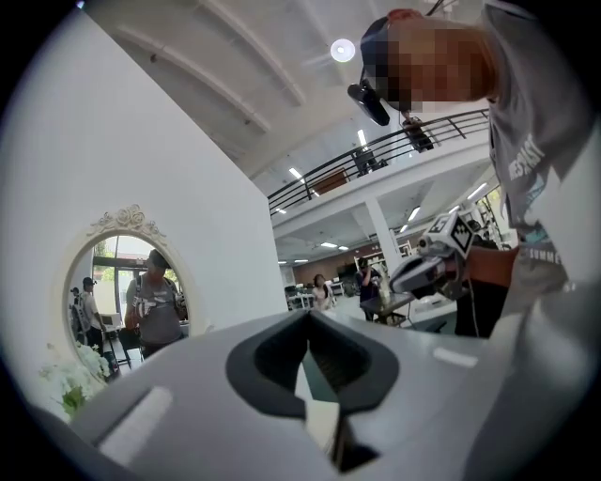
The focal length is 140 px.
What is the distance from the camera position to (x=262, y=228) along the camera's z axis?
1048 mm

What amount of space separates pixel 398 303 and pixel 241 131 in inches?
228.30

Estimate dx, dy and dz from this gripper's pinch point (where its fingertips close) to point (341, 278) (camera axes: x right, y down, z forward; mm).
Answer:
(1626, 1577, 5660)

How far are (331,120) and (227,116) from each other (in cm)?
301.3

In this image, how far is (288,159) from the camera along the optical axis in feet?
15.774

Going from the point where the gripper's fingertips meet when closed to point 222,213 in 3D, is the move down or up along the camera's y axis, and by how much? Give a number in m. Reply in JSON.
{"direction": "up", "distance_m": 0.205}

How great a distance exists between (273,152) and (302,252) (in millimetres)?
3640

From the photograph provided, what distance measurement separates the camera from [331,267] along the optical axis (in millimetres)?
5893

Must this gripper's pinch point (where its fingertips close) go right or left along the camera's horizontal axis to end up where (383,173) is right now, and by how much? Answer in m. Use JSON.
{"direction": "right", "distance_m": 1.478}

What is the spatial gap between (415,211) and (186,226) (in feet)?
15.290

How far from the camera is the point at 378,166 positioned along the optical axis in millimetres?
2594

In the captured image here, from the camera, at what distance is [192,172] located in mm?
610

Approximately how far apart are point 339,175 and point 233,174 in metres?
2.604

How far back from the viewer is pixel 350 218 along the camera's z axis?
353.0cm

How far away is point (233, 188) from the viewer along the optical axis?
0.882m

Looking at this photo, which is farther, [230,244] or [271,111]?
[271,111]

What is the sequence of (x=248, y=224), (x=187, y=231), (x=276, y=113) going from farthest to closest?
1. (x=276, y=113)
2. (x=248, y=224)
3. (x=187, y=231)

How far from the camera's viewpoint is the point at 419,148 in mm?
2101

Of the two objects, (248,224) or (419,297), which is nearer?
(419,297)

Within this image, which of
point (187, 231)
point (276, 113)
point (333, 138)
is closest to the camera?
point (187, 231)

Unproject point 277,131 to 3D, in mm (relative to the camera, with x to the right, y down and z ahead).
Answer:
(-804, -3439, 3803)

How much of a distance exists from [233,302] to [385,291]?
2237mm

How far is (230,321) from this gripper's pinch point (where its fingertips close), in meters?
0.672

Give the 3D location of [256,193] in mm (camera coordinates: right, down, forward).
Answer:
(-390, -401, 1134)

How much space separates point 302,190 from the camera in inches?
142.58

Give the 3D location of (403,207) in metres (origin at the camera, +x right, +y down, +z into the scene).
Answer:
(2.884, -0.953, 3.508)

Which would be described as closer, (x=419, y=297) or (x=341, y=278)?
(x=419, y=297)
